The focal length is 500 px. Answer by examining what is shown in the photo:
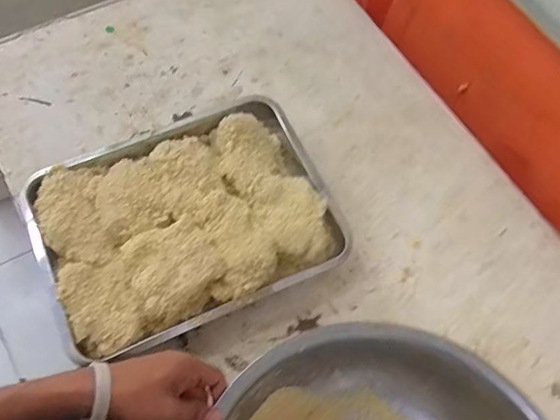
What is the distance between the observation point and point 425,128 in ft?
2.70

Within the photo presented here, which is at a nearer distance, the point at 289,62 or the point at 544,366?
the point at 544,366

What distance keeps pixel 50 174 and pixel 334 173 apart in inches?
16.04

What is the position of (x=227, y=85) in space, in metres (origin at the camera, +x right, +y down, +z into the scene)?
(-0.085, -0.201, 0.810)

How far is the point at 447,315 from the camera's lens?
0.70 m

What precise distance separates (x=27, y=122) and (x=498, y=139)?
31.63 inches

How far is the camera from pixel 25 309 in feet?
4.95

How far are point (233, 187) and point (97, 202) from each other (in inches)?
7.28

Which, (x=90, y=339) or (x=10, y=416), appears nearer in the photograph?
(x=10, y=416)

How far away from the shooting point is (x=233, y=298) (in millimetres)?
624

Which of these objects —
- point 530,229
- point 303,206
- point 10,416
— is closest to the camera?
point 10,416

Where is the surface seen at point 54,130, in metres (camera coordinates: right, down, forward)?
(-0.348, -0.123, 0.755)

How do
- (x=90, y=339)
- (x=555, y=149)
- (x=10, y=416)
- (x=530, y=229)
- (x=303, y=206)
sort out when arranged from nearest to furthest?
(x=10, y=416) < (x=90, y=339) < (x=303, y=206) < (x=530, y=229) < (x=555, y=149)

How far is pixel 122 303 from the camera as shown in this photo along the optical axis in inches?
23.99

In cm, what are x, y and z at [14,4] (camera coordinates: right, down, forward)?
(-53.8, -41.7, 98.6)

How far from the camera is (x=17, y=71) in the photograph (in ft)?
2.57

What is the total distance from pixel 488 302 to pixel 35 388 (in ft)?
1.91

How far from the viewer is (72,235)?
63.8cm

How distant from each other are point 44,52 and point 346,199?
1.786 ft

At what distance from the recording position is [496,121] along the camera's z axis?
0.93m

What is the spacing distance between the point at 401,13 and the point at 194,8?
0.40 metres

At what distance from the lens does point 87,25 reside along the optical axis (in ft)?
2.75
